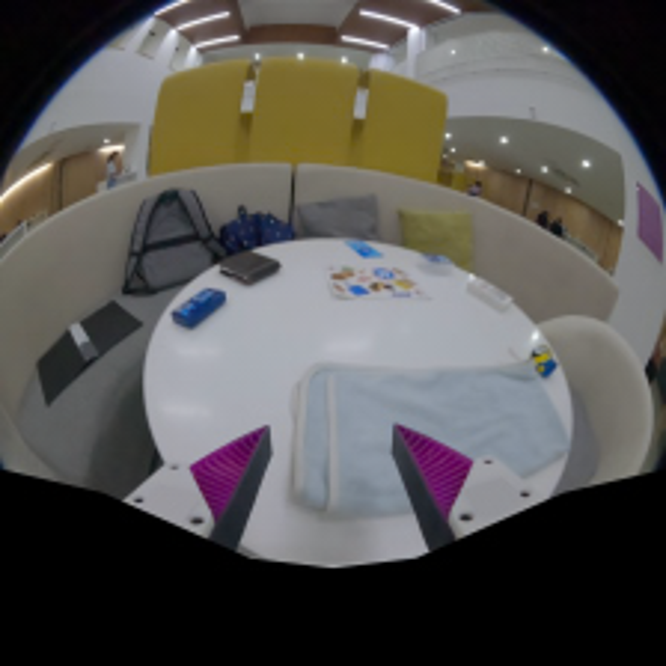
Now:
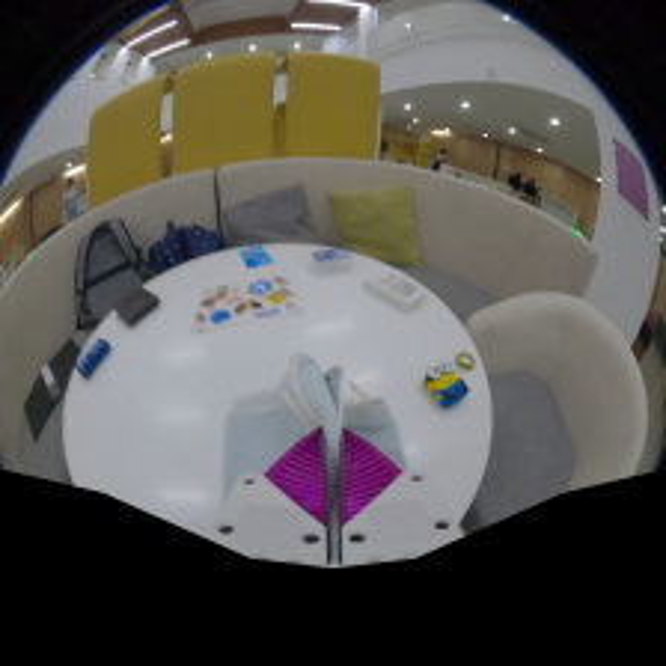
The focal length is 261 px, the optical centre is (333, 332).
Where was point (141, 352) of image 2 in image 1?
[273, 308]
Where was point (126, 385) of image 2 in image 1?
[263, 336]
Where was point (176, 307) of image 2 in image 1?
[300, 275]
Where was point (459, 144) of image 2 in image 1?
[492, 178]
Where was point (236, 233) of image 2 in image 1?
[311, 230]
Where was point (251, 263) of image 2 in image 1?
[363, 253]
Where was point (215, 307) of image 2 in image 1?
[348, 282]
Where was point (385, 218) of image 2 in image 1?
[448, 239]
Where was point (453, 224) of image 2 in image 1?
[505, 253]
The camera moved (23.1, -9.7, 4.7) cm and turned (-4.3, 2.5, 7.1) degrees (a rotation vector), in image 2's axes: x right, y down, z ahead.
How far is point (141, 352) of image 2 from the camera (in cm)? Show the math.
In image 1: (273, 308)
Lens distortion: too large to triangulate
Depth: about 38.7 cm
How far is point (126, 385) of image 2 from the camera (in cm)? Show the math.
In image 1: (263, 336)
Lens distortion: too large to triangulate
Depth: about 32.8 cm
